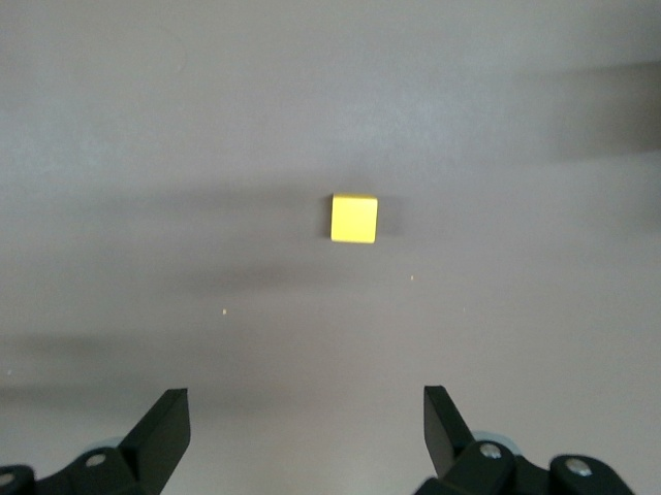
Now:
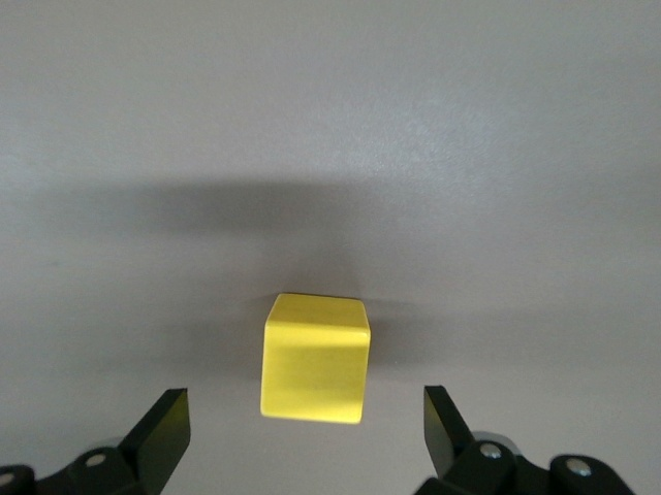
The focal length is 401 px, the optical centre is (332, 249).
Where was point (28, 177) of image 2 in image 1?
[217, 140]
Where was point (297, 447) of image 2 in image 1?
[345, 271]
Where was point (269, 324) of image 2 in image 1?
[334, 197]
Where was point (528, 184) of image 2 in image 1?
[452, 134]
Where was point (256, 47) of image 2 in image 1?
[323, 75]
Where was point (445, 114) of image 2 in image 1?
[411, 103]
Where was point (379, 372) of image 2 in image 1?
[384, 230]
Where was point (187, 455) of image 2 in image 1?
[290, 277]
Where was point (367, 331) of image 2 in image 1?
[376, 199]
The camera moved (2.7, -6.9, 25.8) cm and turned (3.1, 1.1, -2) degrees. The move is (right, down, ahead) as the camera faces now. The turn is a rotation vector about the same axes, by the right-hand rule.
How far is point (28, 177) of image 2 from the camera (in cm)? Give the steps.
In image 1: (217, 140)
Lens distortion: small
Without the rotation = (217, 140) rotated by (-3.1, -1.1, 2) degrees = (214, 158)
Shift in x = 214 - 28 = 186 px
Pixels from centre = 214 - 332 = -118 px
Depth = (focal length * move right - pixels from centre * move ahead) / shift = (401 * 2.7 - (-118) * 25.8) / 186 = (1082.7 - (-3044.4)) / 186 = 4127.1 / 186 = 22.2 cm
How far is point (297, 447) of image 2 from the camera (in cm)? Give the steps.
In image 1: (345, 271)
Lens distortion: small
Without the rotation = (345, 271) rotated by (-3.1, -1.1, 2) degrees = (336, 293)
Shift in y = 293 - 447 = -154 px
Pixels from centre = 293 - 249 = 44 px
Depth = (focal length * move down - pixels from centre * move ahead) / shift = (401 * (-6.9) - 44 * 25.8) / (-154) = (-2766.9 - 1135.2) / (-154) = -3902.1 / (-154) = 25.3 cm
